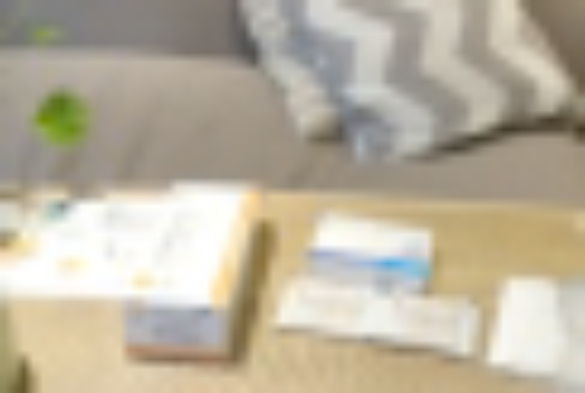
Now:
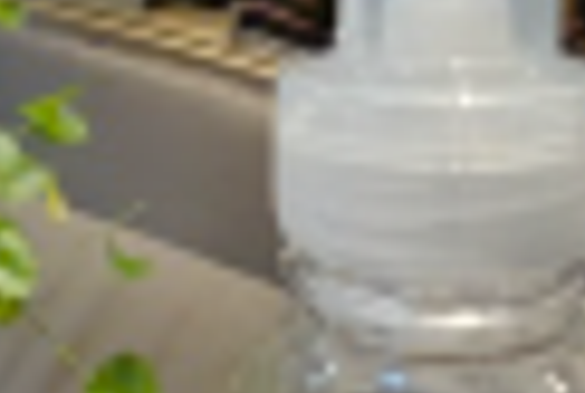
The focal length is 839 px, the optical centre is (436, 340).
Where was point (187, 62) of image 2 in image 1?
out of view
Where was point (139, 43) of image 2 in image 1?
out of view
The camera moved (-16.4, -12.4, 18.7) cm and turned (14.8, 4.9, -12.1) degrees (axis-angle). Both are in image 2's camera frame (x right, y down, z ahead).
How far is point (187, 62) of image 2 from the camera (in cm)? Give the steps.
In image 1: out of view, so can't triangulate
Estimated depth ~ 130.7 cm
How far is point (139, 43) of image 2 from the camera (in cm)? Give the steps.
In image 1: out of view, so can't triangulate
Estimated depth ~ 130.1 cm
